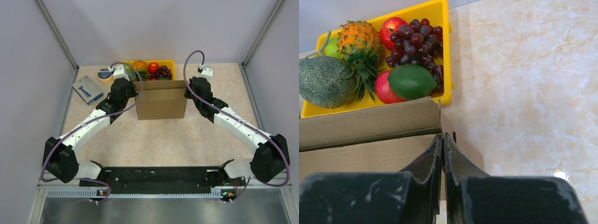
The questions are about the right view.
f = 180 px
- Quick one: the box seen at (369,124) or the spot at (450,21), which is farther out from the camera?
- The spot at (450,21)
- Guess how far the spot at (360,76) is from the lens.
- 40.3 cm
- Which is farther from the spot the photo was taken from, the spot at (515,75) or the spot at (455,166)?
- The spot at (515,75)
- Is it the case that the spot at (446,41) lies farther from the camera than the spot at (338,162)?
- Yes
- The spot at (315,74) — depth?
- 37.1 cm
